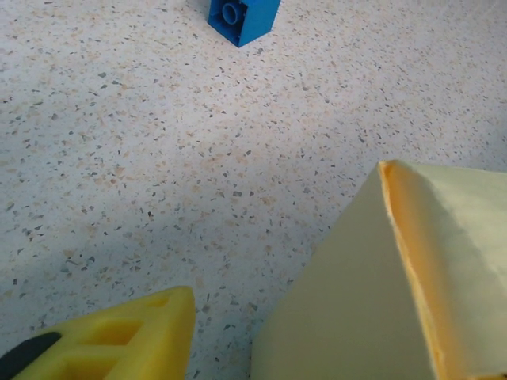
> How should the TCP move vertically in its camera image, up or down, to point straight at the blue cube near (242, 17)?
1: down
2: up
2: up
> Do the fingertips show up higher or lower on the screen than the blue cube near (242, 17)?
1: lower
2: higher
1: lower
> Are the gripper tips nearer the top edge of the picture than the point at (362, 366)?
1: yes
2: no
1: yes
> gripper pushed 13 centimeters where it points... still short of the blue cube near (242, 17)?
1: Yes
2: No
1: Yes
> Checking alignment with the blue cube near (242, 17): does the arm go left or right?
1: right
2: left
2: left
